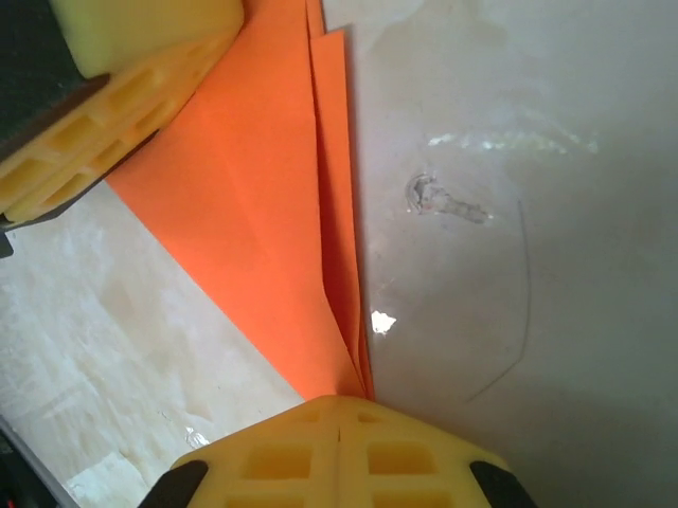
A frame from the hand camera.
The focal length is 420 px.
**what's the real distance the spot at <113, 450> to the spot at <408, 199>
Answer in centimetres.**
Approximately 19.8 centimetres.

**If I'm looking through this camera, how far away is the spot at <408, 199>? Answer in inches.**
Approximately 2.9 inches.

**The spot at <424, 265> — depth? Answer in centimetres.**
Approximately 7.4 centimetres.

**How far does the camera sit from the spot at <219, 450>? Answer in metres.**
Approximately 0.066 metres.

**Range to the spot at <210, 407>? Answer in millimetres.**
Approximately 131 millimetres.

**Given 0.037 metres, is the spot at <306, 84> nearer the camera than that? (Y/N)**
N.

